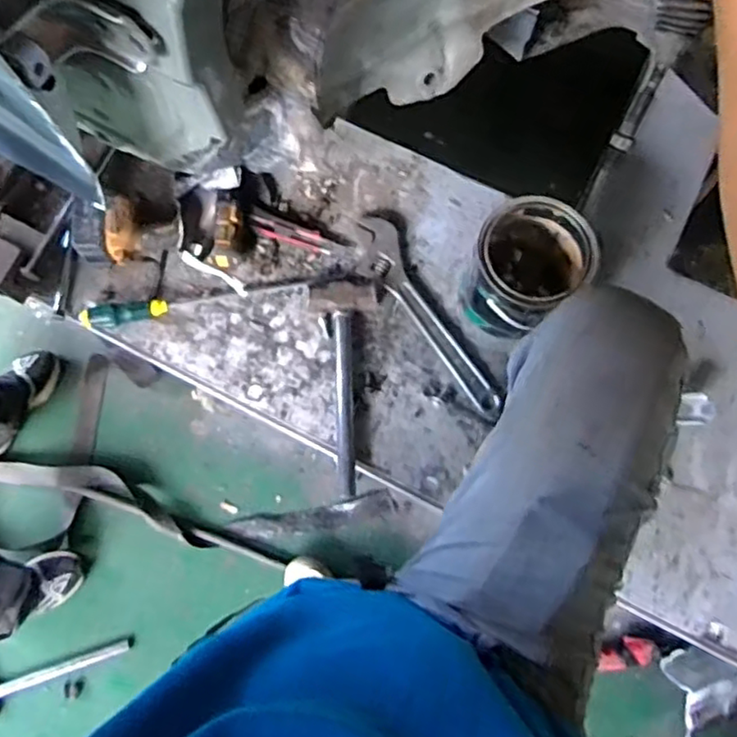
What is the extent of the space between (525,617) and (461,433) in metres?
0.451

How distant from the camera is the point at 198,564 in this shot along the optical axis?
141.8cm

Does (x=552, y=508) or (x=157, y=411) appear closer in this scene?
(x=552, y=508)

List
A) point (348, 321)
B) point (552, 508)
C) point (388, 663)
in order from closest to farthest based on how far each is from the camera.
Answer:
point (388, 663) < point (552, 508) < point (348, 321)

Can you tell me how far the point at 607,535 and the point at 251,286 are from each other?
662mm

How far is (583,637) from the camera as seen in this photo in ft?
1.734

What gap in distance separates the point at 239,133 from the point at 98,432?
3.534 feet

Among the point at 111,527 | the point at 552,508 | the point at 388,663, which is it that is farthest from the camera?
the point at 111,527

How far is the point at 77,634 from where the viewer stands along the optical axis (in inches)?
54.28

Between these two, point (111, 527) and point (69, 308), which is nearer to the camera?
point (69, 308)

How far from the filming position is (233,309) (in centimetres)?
99.6

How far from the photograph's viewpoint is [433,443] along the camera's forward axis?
95.9 cm

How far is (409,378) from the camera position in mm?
977

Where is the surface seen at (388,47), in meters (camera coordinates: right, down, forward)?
(0.019, -0.319, 0.647)

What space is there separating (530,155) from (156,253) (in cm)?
104.7

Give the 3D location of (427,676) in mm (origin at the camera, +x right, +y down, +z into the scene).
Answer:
(33, 175, 367)

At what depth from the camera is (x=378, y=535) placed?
1428 millimetres

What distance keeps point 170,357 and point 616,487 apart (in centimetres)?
69.2

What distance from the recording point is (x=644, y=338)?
0.509 m

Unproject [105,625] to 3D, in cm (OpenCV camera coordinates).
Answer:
(-57.3, 56.1, 138.6)

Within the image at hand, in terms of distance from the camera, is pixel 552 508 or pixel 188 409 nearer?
pixel 552 508

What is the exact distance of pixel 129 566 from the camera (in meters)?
1.408

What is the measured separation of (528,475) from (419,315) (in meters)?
0.488
